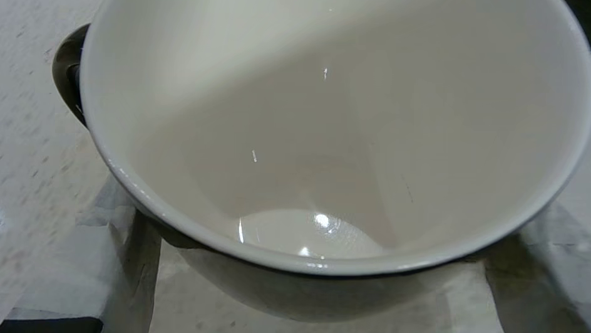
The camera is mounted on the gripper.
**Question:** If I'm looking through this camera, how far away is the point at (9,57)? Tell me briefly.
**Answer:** About 23.2 centimetres from the camera.

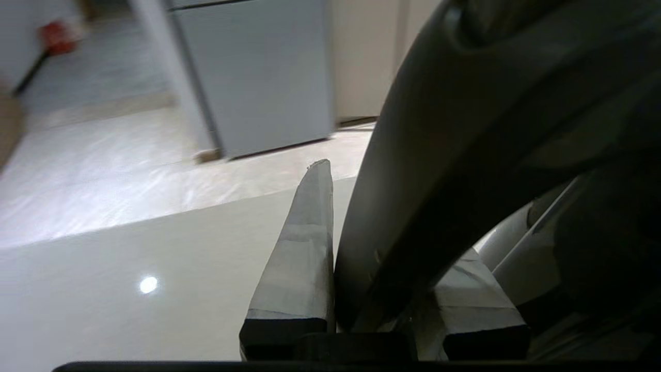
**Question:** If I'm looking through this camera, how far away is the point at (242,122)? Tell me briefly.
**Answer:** About 157.7 centimetres from the camera.

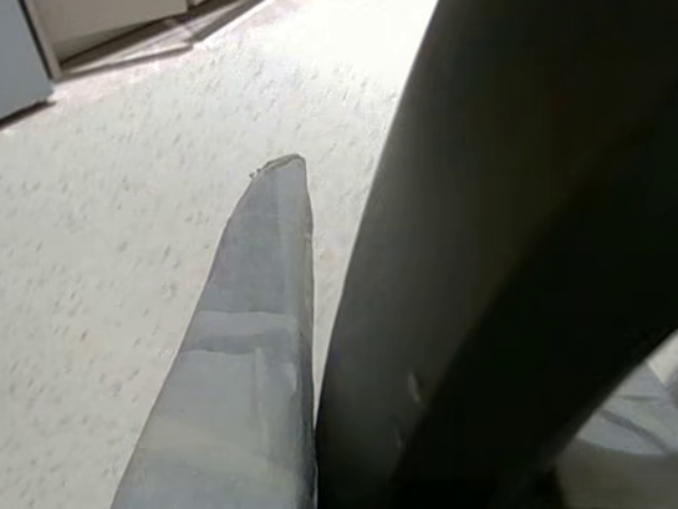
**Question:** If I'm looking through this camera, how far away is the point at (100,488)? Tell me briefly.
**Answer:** About 32.4 centimetres from the camera.

